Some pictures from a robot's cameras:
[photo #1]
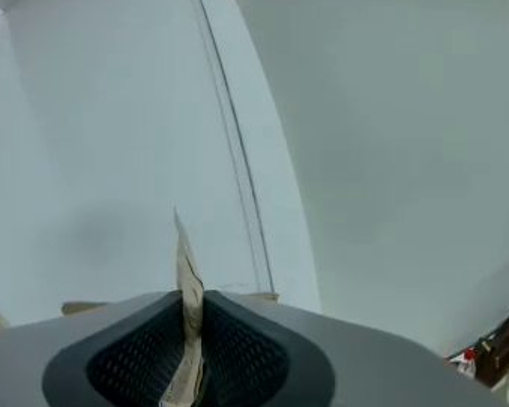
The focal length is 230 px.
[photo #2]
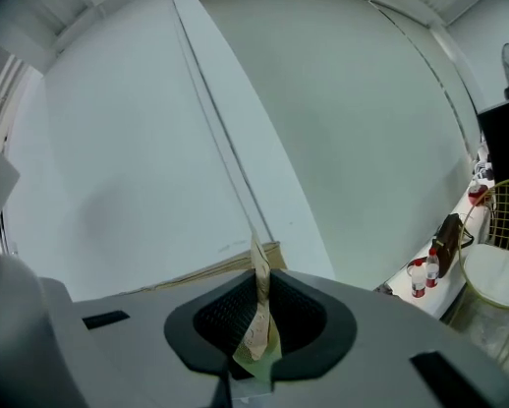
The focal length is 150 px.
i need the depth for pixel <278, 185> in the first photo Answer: It's 0.491 metres away.
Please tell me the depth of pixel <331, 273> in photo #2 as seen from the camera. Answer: Roughly 0.278 metres from the viewpoint.
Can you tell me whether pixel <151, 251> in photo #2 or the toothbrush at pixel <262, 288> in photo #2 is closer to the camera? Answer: Going with the toothbrush at pixel <262, 288> in photo #2.
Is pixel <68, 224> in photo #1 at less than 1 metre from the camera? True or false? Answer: True
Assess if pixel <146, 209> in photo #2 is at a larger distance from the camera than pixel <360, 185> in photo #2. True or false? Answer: False
